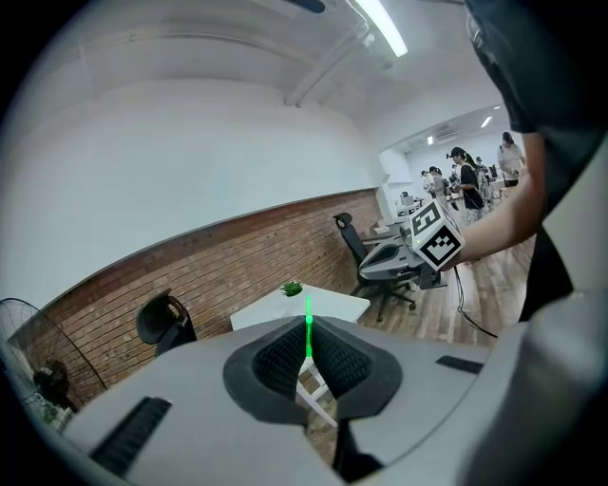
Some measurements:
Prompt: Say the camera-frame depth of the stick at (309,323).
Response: Approximately 100 mm

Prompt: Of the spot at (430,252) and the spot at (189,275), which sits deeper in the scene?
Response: The spot at (189,275)

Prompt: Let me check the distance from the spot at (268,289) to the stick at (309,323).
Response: Approximately 1187 mm

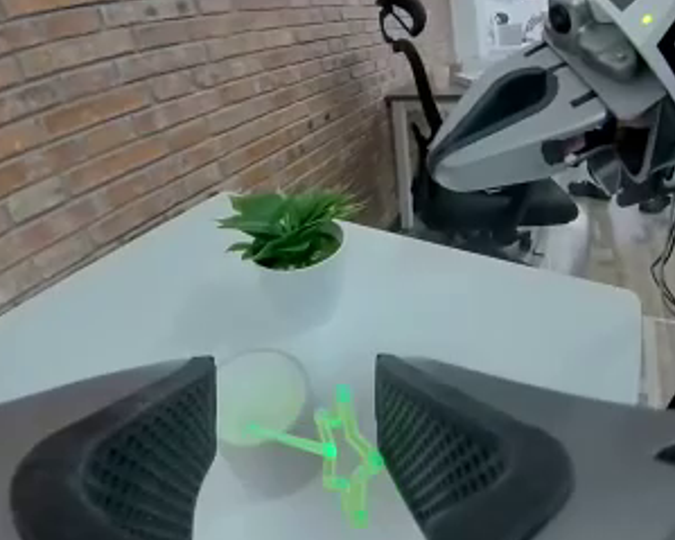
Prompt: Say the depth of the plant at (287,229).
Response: Approximately 358 mm

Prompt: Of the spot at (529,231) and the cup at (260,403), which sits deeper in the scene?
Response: The spot at (529,231)

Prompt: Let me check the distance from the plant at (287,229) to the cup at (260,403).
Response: Approximately 184 mm

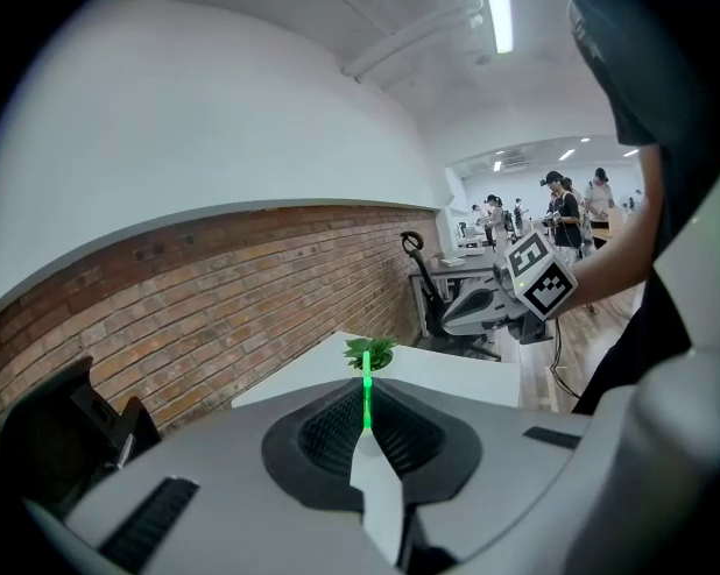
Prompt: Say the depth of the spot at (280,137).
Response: Approximately 613 mm

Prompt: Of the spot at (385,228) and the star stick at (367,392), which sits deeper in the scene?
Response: The spot at (385,228)

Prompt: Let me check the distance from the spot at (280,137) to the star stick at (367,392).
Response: Approximately 971 mm

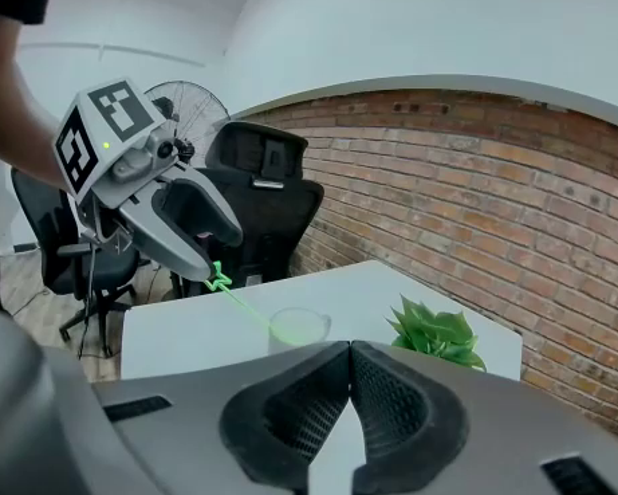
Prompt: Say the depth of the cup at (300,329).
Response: Approximately 283 mm

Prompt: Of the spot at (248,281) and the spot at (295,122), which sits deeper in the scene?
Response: The spot at (295,122)

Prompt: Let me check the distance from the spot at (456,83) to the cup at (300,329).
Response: Approximately 773 mm

